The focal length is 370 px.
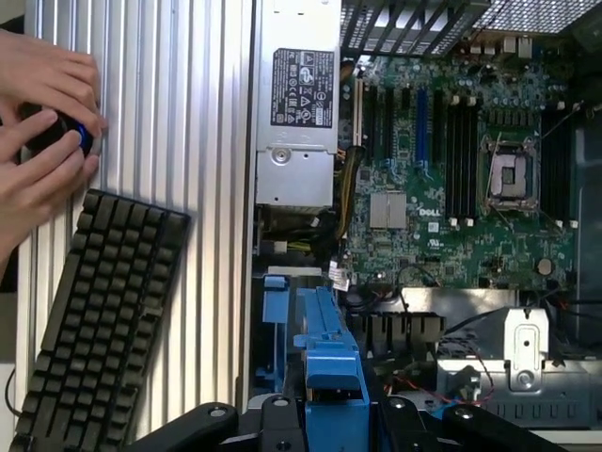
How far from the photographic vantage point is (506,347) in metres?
0.381

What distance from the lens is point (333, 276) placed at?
1.303 feet

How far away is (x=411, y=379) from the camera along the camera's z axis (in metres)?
0.391

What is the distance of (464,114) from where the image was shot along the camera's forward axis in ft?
1.521

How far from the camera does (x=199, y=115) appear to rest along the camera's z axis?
0.466 meters

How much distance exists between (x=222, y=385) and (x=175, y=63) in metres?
0.408

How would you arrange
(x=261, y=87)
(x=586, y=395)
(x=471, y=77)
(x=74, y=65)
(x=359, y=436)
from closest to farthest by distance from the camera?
(x=359, y=436)
(x=261, y=87)
(x=586, y=395)
(x=74, y=65)
(x=471, y=77)

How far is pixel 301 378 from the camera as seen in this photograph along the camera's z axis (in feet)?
0.436

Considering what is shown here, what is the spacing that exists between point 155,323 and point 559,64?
600 millimetres

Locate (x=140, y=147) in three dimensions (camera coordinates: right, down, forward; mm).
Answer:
(-199, -103, 460)

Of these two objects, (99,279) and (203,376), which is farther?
(203,376)

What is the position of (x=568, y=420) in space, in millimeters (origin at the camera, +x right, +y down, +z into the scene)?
(279, 198, 382)

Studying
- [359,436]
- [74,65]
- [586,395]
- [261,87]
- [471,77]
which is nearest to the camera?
[359,436]

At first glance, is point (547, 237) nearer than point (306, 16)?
No

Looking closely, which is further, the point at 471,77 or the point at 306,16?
the point at 471,77

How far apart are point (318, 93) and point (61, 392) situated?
0.439 m

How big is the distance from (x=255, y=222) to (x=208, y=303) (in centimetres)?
19.7

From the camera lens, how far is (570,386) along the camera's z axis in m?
0.384

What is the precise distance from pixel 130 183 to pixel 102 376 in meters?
0.231

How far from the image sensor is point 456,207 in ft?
1.515

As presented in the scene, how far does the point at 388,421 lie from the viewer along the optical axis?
0.099 m

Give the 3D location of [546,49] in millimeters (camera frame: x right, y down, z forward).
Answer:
(313, -230, 465)

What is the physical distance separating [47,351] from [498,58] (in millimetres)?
653
